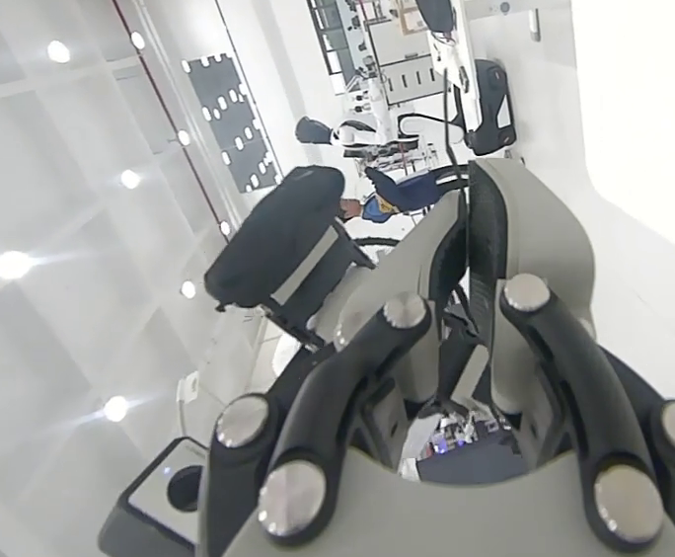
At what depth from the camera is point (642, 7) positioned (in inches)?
13.73

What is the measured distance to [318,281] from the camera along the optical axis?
216 millimetres

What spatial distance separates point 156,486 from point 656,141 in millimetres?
511

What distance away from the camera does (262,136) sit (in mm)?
8085

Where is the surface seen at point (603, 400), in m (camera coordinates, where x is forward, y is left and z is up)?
(0.066, -0.042, -0.020)

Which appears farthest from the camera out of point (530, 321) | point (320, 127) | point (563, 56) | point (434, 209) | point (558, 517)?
point (320, 127)

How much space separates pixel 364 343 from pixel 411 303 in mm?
11

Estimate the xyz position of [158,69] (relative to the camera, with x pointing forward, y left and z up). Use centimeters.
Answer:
(775.3, 282.6, 346.9)

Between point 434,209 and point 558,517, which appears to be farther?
point 434,209

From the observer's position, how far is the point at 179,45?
25.496 ft

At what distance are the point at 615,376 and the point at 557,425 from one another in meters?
0.01

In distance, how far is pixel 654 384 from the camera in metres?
1.97

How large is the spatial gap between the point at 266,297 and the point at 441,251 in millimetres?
115

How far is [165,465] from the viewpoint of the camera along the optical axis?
8.64 inches

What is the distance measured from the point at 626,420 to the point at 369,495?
0.04 meters

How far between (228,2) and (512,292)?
8616 millimetres

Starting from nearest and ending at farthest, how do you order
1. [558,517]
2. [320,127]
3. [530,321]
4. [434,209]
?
[558,517] < [530,321] < [434,209] < [320,127]

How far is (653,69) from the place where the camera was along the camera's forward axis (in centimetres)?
36.6

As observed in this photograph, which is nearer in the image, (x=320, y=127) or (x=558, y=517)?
(x=558, y=517)

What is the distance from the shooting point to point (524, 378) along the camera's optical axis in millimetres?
84

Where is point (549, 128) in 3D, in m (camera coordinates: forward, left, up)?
(2.236, -1.206, 0.847)

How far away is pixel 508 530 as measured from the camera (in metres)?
0.06

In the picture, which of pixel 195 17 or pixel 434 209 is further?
pixel 195 17
